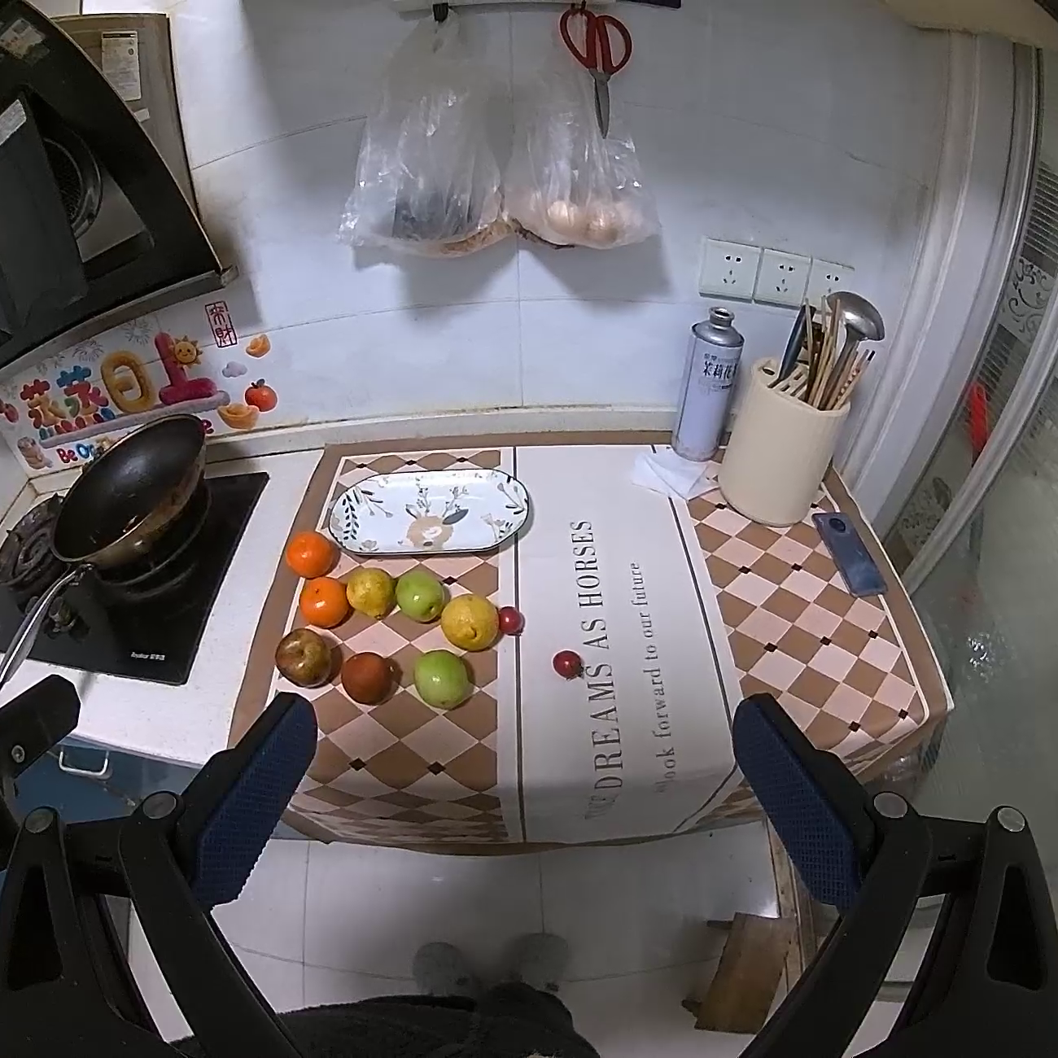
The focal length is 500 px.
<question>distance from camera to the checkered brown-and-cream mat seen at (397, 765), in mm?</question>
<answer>Roughly 464 millimetres from the viewpoint.</answer>
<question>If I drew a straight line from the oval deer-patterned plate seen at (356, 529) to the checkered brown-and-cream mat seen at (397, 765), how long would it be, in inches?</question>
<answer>The distance is about 13.3 inches.</answer>
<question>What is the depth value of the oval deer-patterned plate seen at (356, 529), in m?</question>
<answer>The oval deer-patterned plate seen at (356, 529) sits about 0.671 metres away.</answer>
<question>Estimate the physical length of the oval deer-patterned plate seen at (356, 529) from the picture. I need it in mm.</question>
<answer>I'd put the oval deer-patterned plate seen at (356, 529) at 282 millimetres.</answer>
